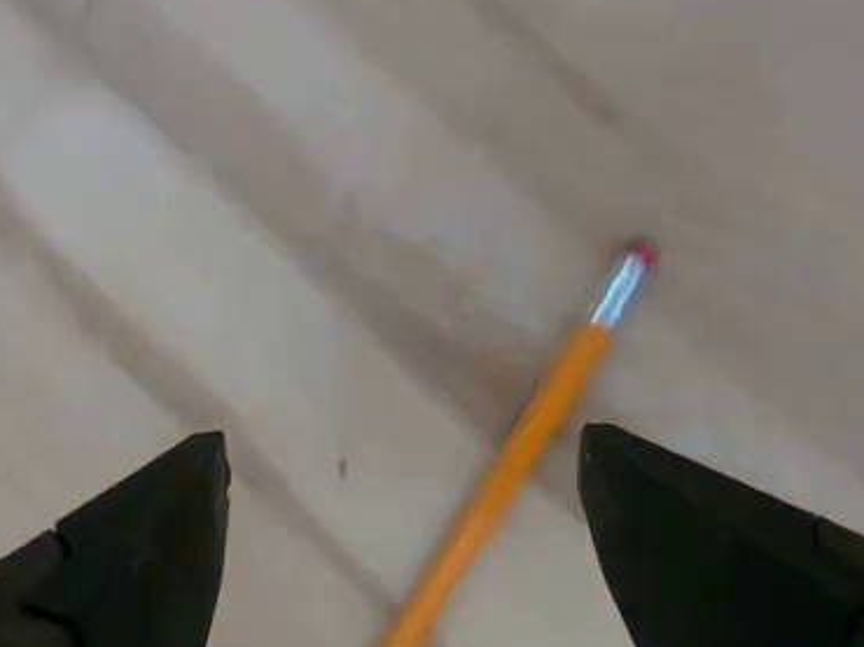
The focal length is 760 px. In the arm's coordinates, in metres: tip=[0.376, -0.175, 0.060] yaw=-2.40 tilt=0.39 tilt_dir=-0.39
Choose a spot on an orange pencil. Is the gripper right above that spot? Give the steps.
Orange pencil: pixel (498, 487)
Going straight down, the gripper lands at: (423, 407)
Gap right in the picture ≈ 0.016 m
Gap up in the picture ≈ -0.018 m
Picture right, in the arm's axes = (cos(yaw), sin(yaw)) = (cos(-2.40), sin(-2.40)) = (-0.737, -0.675)
Picture up, in the arm's axes = (-sin(yaw), cos(yaw)) = (0.675, -0.737)
Move = gap right · picture right + gap up · picture up = 0.016 · (-0.737, -0.675) + (-0.018) · (0.675, -0.737) = (-0.024, 0.002) m
Target = tip + move = (0.376, -0.175) + (-0.024, 0.002) = (0.352, -0.173) m
Distance to move = √((-0.024)² + 0.002²) = 0.024 m
Lined up (within 0.02 m)? 0.024 ≥ 0.02, so no
